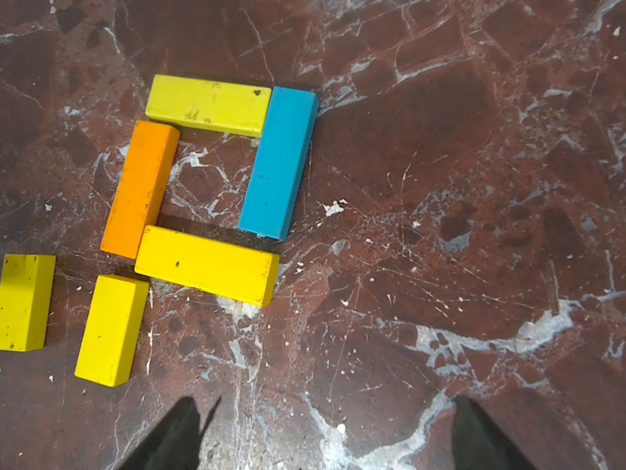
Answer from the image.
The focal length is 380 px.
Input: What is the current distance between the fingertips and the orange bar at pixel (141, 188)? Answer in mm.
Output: 212 mm
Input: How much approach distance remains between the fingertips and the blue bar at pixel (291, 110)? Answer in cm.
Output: 18.0 cm
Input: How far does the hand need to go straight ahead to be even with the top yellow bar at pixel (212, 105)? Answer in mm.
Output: 193 mm
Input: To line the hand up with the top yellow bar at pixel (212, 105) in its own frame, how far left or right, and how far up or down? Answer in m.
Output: Left by 0.076 m; up by 0.023 m
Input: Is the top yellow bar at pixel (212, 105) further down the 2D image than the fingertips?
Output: No
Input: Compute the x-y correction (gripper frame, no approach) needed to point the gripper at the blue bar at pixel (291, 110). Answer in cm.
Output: Left by 2.1 cm; up by 2.3 cm
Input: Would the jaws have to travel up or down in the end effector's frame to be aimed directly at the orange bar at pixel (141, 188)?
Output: Down
